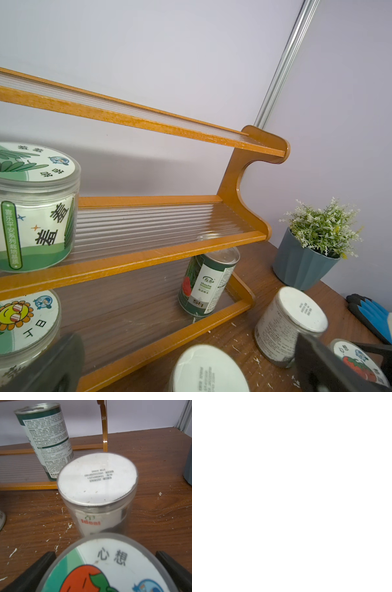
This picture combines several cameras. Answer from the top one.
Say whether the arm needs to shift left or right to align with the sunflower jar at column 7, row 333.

left

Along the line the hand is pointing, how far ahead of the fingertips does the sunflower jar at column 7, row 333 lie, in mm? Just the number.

72

